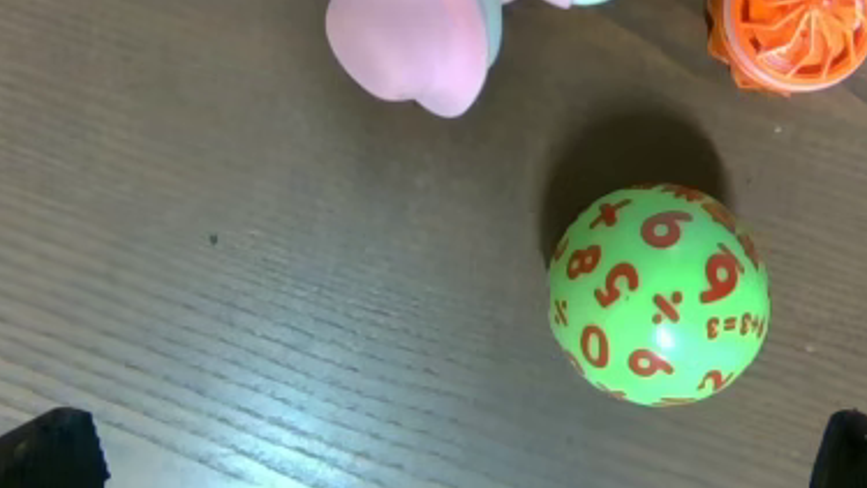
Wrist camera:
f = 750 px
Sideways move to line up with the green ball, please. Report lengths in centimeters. right: 5.8
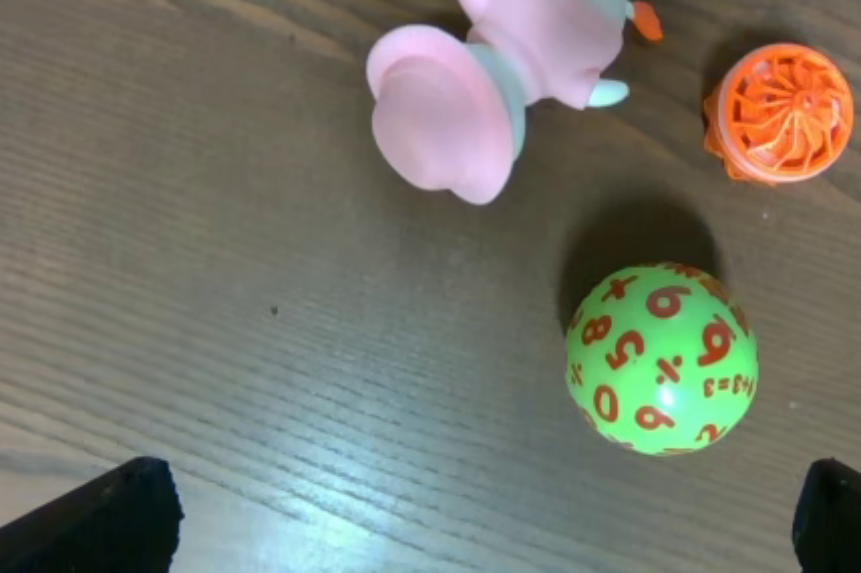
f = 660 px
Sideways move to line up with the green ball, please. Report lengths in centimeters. right: 5.8
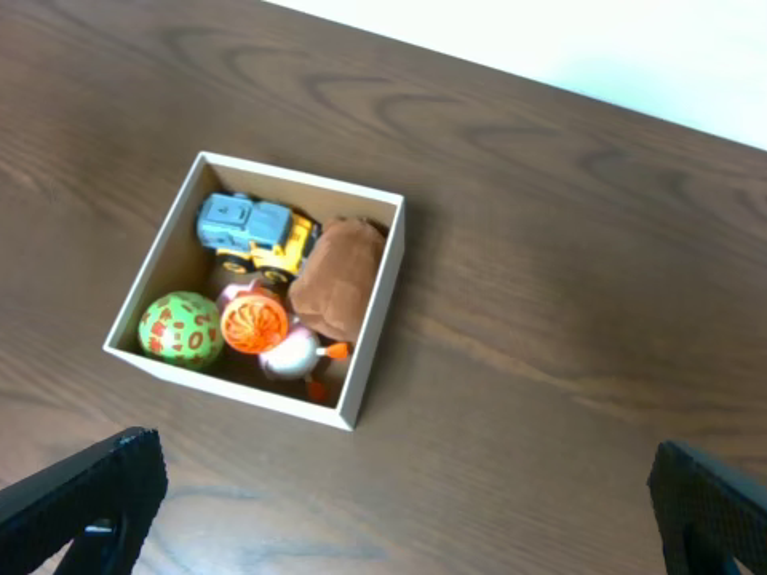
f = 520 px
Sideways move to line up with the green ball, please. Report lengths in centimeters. left: 17.2
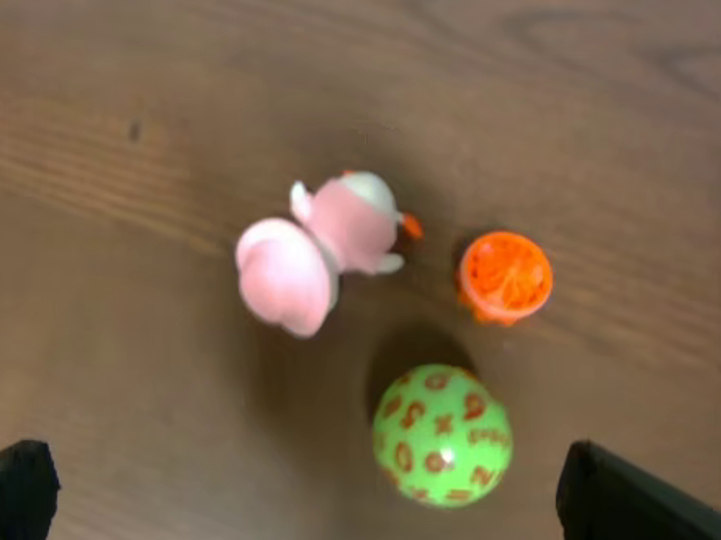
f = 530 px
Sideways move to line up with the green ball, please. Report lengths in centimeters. right: 6.5
